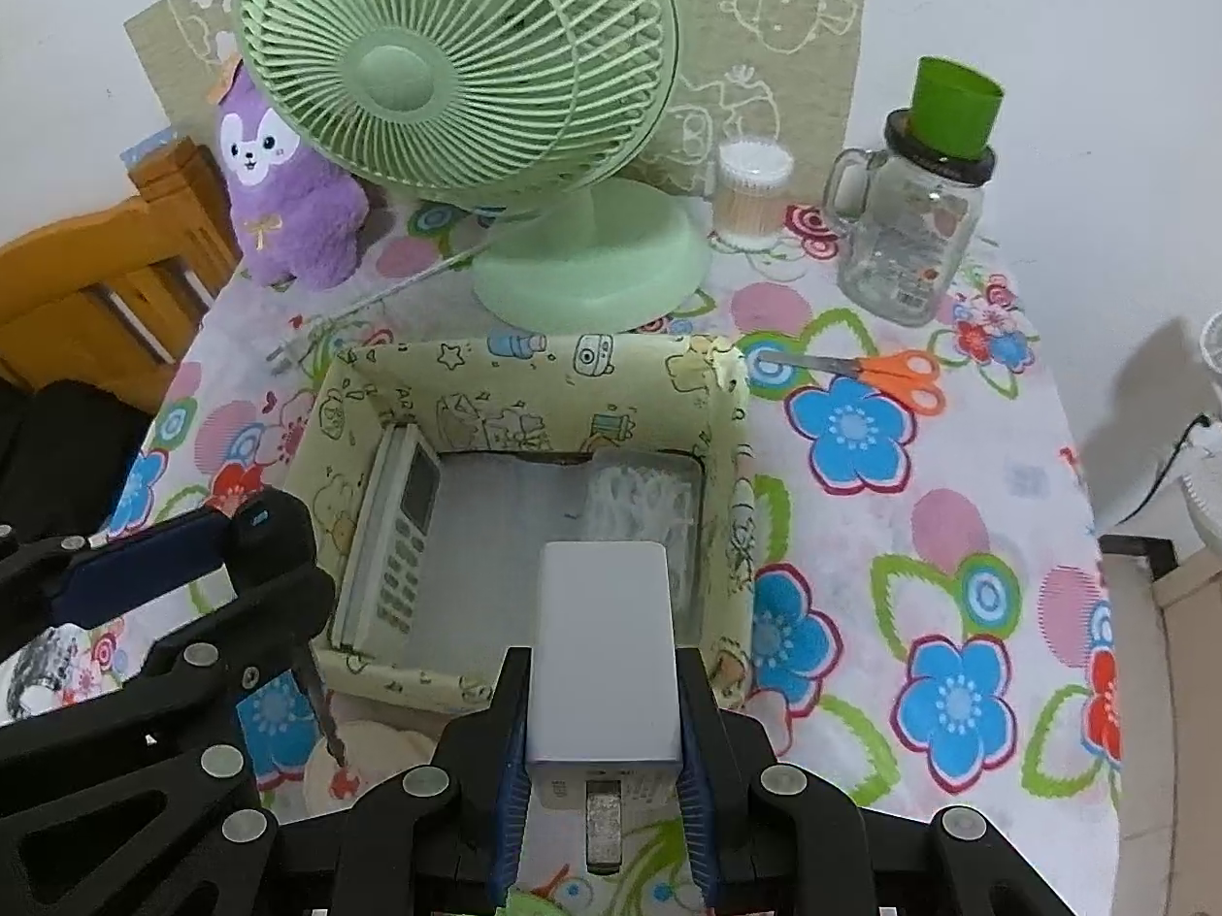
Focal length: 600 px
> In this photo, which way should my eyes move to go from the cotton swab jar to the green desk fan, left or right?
left
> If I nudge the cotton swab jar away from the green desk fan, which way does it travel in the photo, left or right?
right
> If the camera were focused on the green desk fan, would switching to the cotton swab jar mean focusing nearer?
no
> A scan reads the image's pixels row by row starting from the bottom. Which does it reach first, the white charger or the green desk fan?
the white charger
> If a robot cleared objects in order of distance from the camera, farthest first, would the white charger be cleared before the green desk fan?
no
